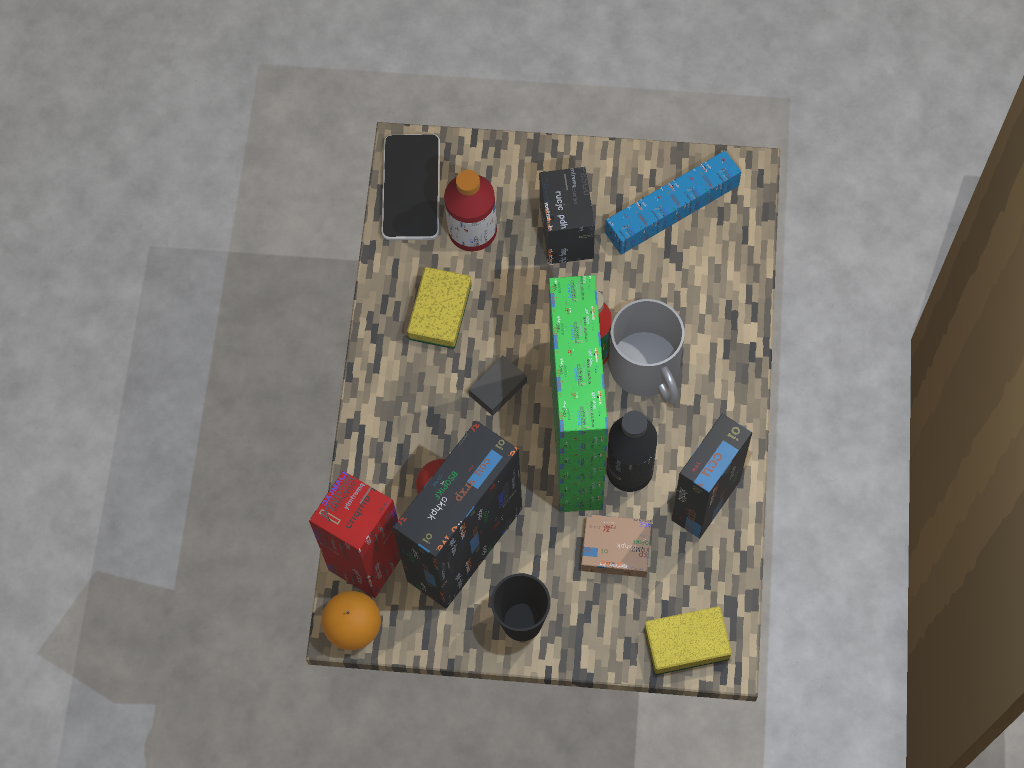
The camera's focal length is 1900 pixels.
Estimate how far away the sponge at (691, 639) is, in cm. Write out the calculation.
Actual size ≈ 9.5 cm
Edge pixels: (649, 648), (726, 632)
Size in the image = √((726 − 649)² + (648 − 632)²) = 79 px
Distance from the camera = focal length × actual size / size in the image = 1900 × 9.5 / 79 = 228.5 cm
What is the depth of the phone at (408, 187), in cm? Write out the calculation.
Actual size ≈ 7.5 cm
Edge pixels: (383, 187), (439, 187)
Size in the image = 439 − 383 = 56 px
Distance from the camera = focal length × actual size / size in the image = 1900 × 7.5 / 56 = 254.5 cm
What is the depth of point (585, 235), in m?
2.441
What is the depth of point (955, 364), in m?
2.694
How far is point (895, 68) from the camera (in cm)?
331.9
